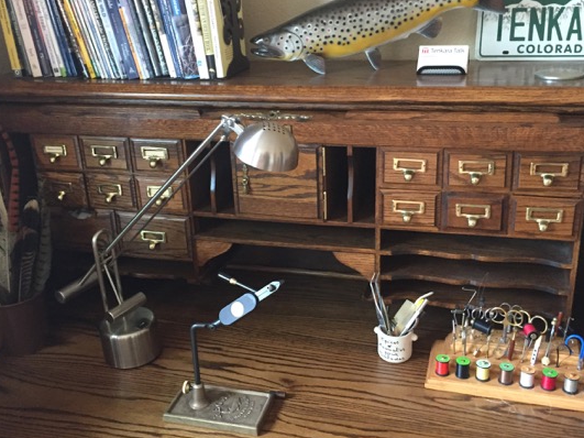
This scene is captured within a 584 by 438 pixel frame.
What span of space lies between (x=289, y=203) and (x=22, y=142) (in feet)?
2.15

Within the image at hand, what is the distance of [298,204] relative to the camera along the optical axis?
4.25ft

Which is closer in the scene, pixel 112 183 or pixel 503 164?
pixel 503 164

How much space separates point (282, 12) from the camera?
1.53 metres

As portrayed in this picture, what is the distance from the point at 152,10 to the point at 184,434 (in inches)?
31.2

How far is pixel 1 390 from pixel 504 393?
0.90 m

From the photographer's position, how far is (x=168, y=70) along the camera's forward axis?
1.36 meters

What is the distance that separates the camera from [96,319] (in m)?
1.47

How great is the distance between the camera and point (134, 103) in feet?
4.35

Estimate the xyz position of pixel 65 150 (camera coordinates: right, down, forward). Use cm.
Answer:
(-47, -14, 140)

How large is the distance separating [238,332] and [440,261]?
43 centimetres

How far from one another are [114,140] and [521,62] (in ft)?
2.78

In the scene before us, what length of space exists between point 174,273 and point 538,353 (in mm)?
745

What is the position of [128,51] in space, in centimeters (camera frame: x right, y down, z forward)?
(-33, -34, 136)

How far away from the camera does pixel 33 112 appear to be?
1382mm

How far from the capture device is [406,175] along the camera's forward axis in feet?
3.96

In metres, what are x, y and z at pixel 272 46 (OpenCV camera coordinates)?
(-0.04, -0.34, 1.32)

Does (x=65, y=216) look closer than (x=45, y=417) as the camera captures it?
No

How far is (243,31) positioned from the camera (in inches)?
56.8

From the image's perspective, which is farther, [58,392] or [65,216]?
[65,216]

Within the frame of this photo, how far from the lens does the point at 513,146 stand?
1.14 metres
